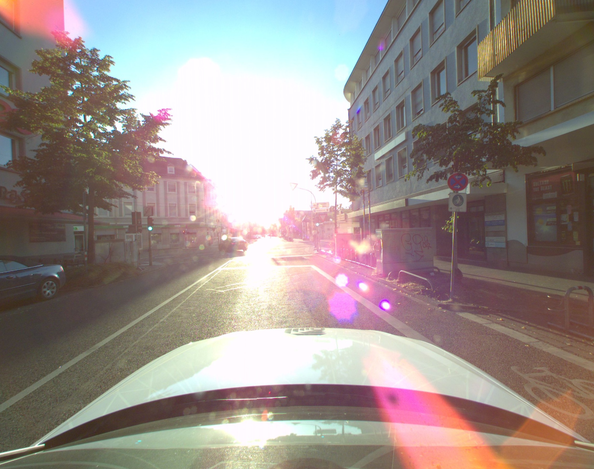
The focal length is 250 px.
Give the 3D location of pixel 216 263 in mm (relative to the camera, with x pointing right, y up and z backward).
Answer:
(-4719, -1698, -14612)

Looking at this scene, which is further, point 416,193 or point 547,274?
point 416,193

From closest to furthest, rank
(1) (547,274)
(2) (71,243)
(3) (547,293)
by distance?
(3) (547,293) < (1) (547,274) < (2) (71,243)

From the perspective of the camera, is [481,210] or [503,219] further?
[481,210]

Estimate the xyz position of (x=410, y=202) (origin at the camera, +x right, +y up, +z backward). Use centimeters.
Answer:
(589, 162, -1274)

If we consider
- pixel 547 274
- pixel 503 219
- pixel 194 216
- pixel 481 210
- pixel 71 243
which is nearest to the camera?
pixel 547 274

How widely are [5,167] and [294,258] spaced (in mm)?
14121

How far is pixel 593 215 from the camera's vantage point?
22.3 feet

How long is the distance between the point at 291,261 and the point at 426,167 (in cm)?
934

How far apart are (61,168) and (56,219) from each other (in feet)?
8.95

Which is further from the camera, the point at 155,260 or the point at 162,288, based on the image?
the point at 155,260

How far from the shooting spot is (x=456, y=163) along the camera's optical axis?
5874 mm

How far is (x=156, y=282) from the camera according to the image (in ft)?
30.2

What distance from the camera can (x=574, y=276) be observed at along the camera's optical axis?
269 inches

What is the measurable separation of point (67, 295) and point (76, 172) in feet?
20.1

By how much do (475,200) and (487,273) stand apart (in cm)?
512

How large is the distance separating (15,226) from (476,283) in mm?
17704

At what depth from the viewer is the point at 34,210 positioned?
11722 mm

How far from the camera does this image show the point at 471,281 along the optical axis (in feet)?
22.2

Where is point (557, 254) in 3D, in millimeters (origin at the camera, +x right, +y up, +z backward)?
(8179, -621, -7660)

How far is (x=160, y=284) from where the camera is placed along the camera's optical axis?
8636mm

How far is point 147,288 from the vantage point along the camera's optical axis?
804 cm

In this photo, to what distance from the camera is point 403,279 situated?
760cm
